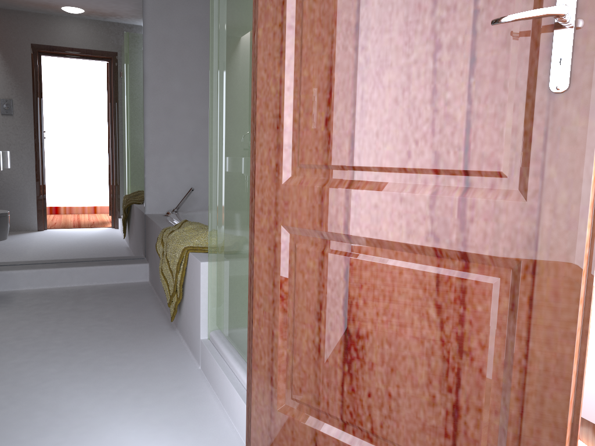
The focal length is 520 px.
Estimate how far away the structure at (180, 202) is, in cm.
363.3
